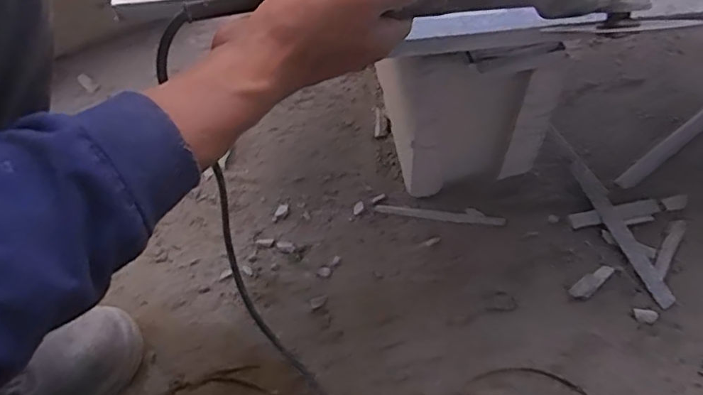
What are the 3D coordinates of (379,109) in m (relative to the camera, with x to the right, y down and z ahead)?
(0.036, -0.113, 0.728)

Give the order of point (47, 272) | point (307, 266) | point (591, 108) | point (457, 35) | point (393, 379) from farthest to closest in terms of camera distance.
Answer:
1. point (591, 108)
2. point (307, 266)
3. point (393, 379)
4. point (457, 35)
5. point (47, 272)

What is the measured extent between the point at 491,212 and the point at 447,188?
0.187 feet

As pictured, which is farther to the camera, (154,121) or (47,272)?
(154,121)

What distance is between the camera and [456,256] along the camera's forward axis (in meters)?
0.620

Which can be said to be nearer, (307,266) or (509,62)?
(509,62)

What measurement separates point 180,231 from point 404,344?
0.943ft

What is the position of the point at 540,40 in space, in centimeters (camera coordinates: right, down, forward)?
(15.2, -12.7, 45.7)

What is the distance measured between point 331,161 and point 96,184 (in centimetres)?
44.6

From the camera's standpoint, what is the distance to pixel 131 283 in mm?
626

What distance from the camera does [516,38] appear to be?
449 mm

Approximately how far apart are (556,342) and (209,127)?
0.427 meters

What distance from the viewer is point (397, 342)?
1.905 feet

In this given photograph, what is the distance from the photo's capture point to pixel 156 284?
62.6 centimetres

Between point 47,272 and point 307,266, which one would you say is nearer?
point 47,272

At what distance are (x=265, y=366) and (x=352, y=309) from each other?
0.105 m

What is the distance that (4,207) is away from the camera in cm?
24.9

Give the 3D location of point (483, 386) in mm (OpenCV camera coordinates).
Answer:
(128, 183, 552)

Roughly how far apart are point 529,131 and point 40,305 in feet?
1.561

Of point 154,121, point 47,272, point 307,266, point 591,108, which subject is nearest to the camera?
point 47,272

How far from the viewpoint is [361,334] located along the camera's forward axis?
58.6 centimetres

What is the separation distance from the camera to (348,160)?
2.274 ft

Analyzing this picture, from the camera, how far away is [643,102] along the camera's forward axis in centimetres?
73.1
